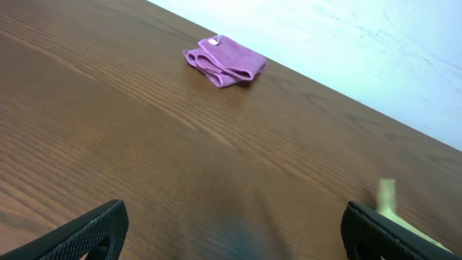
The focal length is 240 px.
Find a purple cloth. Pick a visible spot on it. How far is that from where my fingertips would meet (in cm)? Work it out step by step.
Where the fingertips would meet: at (230, 213), depth ≈ 9.5 cm
Purple cloth: at (229, 63), depth ≈ 42.8 cm
Forward = object depth - fingertip depth = 42.8 - 9.5 = 33.3 cm
Right of the fingertips ≈ -0.4 cm
Down from the fingertips ≈ -15.5 cm
Distance = √(forward² + right² + down²) = √(33.3² + (-0.4)² + (-15.5)²) = 36.7 cm
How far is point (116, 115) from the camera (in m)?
0.30
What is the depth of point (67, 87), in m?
0.31
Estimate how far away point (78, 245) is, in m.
0.07
